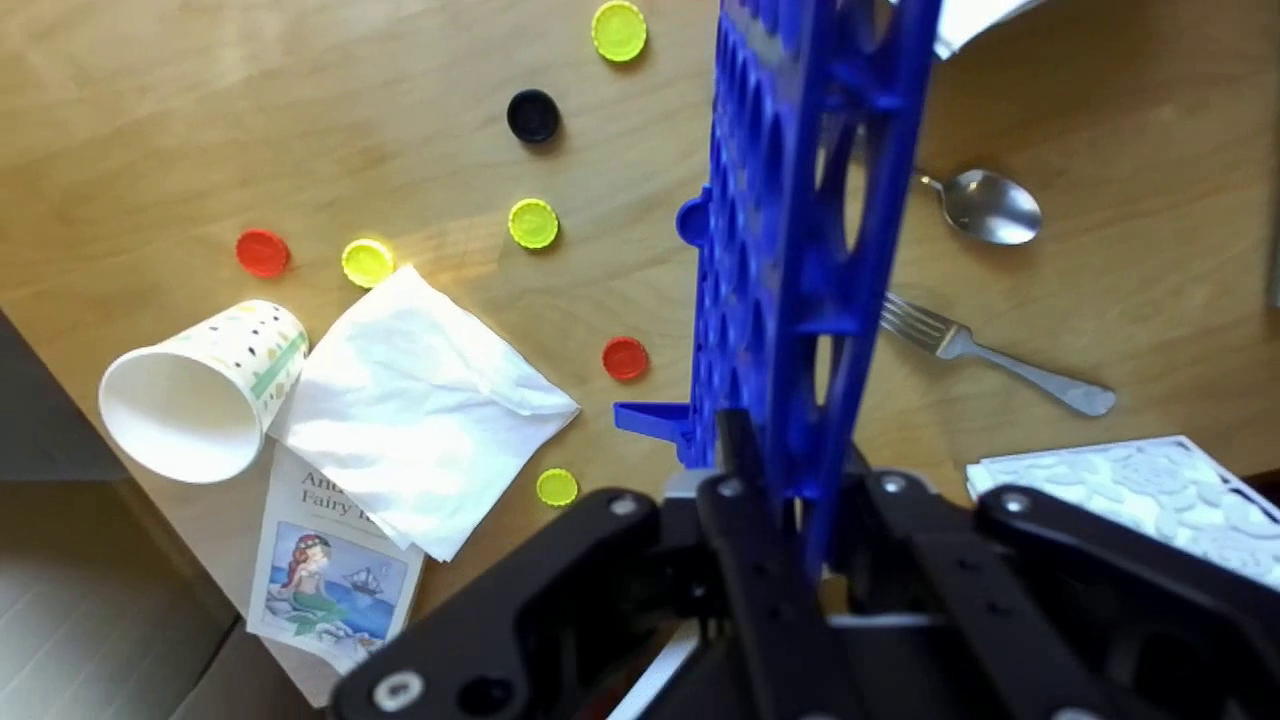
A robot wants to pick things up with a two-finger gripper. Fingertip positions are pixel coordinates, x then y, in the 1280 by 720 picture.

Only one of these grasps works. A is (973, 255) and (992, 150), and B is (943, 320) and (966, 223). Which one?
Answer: A

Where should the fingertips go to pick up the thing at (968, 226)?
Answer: [[958, 245], [1008, 160]]

